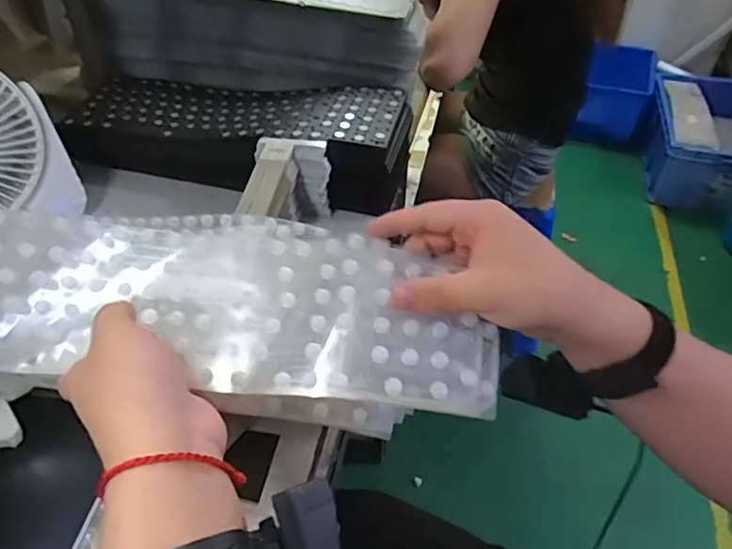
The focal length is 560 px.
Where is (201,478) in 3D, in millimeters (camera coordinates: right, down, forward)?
(-78, 97, 267)

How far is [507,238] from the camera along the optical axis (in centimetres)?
35.2

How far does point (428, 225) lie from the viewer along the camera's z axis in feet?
1.209

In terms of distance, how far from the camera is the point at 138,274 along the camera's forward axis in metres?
0.407

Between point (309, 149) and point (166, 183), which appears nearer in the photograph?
point (309, 149)

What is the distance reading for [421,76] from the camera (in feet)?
2.716

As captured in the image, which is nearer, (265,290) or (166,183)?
(265,290)

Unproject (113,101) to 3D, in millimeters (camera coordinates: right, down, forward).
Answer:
(-296, -203, 656)

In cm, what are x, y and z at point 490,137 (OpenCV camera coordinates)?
(26.3, -28.9, 118.2)

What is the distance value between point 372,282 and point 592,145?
2555 millimetres

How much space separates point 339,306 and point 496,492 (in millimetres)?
579

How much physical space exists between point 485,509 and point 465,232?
0.599m

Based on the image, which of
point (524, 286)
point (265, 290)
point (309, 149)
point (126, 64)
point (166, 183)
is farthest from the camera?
point (126, 64)

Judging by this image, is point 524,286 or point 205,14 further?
point 205,14

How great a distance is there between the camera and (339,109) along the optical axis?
596 mm

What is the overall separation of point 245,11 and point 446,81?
0.303 meters

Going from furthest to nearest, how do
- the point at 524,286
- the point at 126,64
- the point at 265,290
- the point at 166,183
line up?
the point at 126,64 → the point at 166,183 → the point at 265,290 → the point at 524,286

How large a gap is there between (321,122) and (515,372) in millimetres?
324

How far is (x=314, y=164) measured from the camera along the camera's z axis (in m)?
0.549

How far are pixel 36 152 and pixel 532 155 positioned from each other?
3.123ft

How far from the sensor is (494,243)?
34.8 cm

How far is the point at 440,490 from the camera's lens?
826 mm

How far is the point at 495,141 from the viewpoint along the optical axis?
1.178 metres
